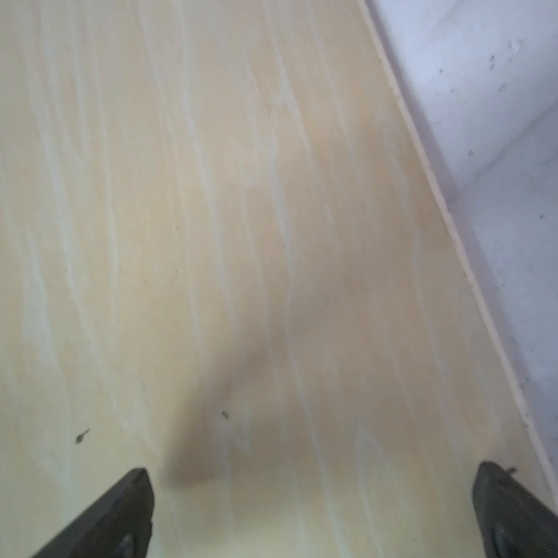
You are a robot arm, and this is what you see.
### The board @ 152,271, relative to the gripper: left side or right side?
Left.

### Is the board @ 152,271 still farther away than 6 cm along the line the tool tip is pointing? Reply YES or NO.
NO.

